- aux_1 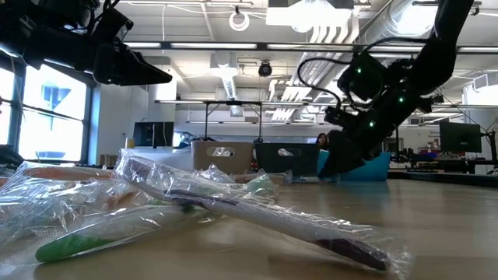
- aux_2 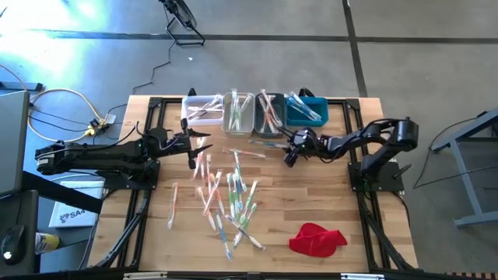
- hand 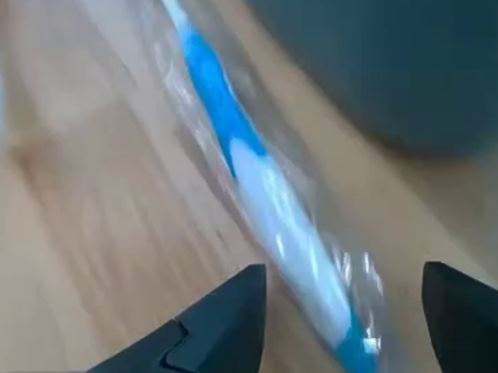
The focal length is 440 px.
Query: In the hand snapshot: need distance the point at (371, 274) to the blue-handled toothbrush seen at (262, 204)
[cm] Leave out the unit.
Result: 3.4
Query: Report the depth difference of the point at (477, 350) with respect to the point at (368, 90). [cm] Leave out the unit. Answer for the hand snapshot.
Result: -3.4
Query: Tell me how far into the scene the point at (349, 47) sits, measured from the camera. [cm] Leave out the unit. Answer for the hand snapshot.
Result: 9.9
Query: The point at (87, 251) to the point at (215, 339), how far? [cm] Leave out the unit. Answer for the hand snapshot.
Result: 6.8
